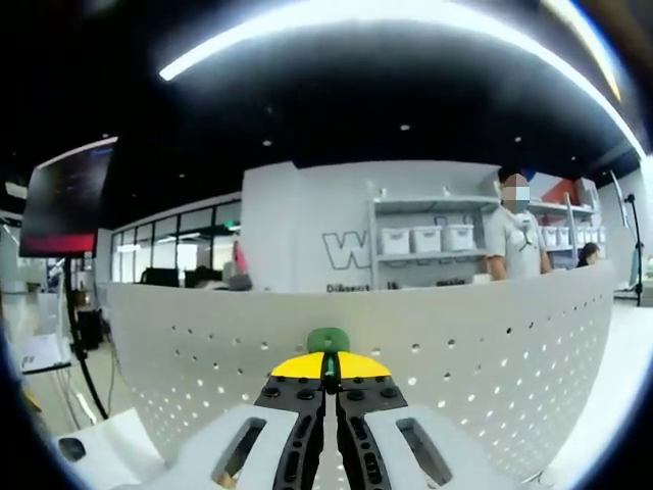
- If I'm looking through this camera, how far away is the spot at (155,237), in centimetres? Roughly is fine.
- ~390 centimetres
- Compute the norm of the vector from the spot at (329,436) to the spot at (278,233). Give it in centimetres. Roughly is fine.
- ~264 centimetres
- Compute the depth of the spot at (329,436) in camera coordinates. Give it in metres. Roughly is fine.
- ~0.13 metres
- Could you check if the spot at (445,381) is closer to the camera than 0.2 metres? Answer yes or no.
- yes
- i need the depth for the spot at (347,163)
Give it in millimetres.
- ~2787 millimetres
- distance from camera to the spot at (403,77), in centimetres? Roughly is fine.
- ~138 centimetres
